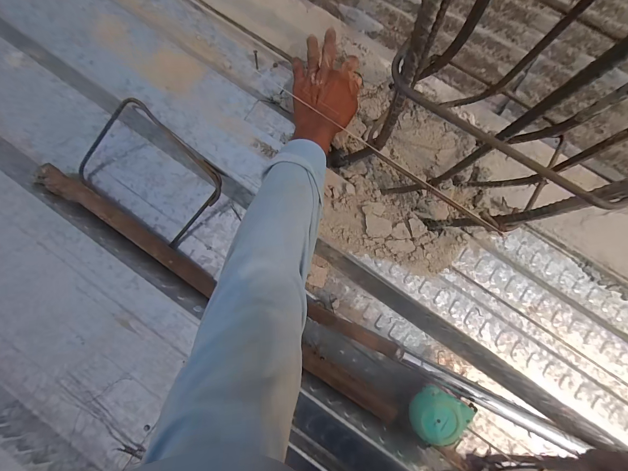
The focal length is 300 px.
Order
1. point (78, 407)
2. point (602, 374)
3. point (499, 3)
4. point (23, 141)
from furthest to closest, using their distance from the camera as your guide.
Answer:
point (499, 3)
point (23, 141)
point (78, 407)
point (602, 374)

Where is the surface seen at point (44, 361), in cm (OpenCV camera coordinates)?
(-45.7, 21.3, 51.3)

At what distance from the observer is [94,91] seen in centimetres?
52.2

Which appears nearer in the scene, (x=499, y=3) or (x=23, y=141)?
(x=23, y=141)

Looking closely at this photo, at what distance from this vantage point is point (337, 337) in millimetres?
487

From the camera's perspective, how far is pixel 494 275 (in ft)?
1.499

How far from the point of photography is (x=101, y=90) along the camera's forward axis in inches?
19.99

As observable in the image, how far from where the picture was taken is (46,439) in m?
0.487

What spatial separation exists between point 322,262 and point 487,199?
28.7 centimetres

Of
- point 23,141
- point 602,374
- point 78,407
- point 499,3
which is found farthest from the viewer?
point 499,3

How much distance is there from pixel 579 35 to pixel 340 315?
1.203 meters

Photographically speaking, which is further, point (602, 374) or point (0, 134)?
point (0, 134)

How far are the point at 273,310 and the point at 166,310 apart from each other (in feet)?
0.975

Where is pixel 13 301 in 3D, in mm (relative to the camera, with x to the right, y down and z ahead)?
(-522, 116, 525)

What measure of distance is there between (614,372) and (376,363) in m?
0.336

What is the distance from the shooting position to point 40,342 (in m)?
0.516

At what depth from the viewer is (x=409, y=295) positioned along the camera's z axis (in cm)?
45.5

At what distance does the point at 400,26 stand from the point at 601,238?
91.2cm

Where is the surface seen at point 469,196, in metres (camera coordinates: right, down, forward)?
(0.259, -0.065, 0.504)

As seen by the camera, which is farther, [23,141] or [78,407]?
[23,141]

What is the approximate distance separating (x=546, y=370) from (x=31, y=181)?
85.9 cm

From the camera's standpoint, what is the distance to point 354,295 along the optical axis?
50.2cm

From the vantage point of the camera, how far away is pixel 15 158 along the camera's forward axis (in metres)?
0.523
